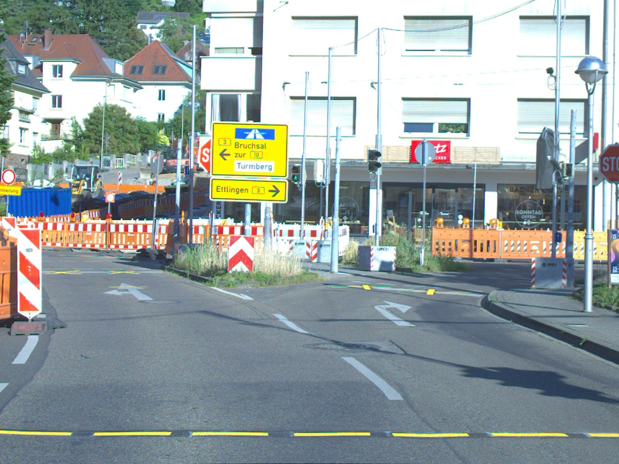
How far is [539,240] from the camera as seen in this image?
42138 millimetres

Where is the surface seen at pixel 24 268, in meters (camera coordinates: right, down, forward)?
(-3.60, 0.46, 16.74)

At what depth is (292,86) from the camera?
49.7m

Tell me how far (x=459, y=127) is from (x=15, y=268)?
111ft

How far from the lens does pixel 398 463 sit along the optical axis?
816 cm

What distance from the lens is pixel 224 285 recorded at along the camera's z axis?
26384 millimetres

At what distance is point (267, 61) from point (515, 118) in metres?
9.67

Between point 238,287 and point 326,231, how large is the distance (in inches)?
775

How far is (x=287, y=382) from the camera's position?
38.5 feet

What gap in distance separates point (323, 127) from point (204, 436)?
4111 centimetres

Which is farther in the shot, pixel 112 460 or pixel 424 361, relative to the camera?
pixel 424 361

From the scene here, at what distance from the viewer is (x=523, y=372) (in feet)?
42.2

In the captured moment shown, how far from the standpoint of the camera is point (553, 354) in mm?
14683

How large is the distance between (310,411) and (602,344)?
19.6 ft

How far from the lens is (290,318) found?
1917cm

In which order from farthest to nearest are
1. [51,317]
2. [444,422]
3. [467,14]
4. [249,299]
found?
[467,14]
[249,299]
[51,317]
[444,422]

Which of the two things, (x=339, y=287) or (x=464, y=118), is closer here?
(x=339, y=287)

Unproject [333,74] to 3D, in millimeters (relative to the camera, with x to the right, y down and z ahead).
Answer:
(890, -5849, 49402)

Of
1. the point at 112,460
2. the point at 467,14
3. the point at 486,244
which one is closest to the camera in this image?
the point at 112,460

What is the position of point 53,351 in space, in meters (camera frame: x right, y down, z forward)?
(-2.73, 1.27, 14.11)

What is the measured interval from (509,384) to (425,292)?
45.0 ft

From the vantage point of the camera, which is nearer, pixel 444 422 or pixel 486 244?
pixel 444 422

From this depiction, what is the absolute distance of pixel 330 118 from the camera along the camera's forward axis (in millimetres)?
49600
